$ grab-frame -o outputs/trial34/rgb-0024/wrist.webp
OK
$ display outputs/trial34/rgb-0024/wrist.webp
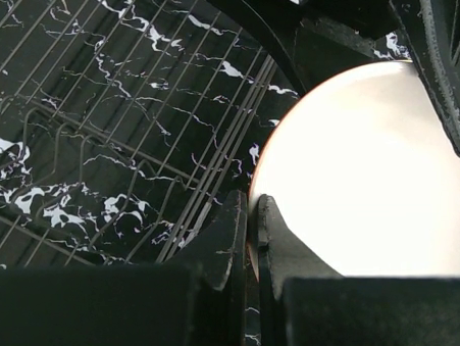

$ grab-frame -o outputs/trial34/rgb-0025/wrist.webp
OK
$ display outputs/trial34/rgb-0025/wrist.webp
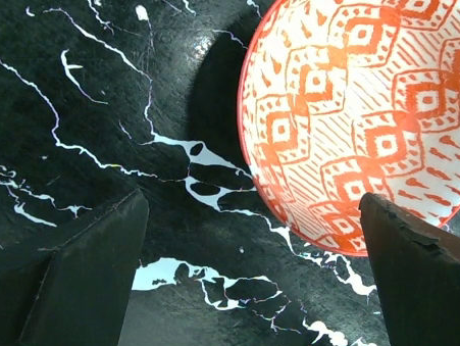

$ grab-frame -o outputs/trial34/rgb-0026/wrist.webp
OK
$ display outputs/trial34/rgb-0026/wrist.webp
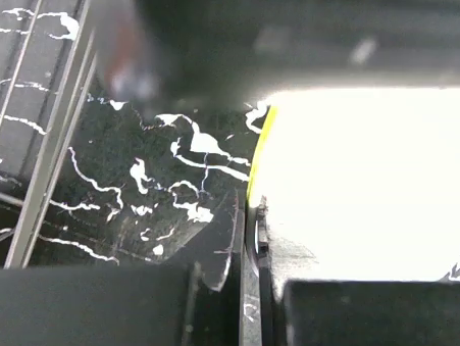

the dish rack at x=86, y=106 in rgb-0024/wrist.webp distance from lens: 42.8 cm
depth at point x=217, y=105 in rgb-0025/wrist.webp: 19.1 cm
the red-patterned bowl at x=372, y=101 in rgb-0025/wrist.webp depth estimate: 19.6 cm
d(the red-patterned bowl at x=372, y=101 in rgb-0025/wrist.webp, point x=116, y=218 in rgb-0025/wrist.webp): 13.9 cm
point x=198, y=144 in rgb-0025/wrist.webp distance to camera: 19.2 cm
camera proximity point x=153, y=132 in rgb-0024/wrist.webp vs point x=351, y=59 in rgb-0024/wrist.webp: point x=351, y=59 in rgb-0024/wrist.webp
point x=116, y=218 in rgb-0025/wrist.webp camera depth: 12.0 cm
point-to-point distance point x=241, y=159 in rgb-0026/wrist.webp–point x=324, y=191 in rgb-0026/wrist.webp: 12.4 cm
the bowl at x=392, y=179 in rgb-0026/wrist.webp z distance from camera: 16.4 cm
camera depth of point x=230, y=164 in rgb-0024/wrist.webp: 41.3 cm
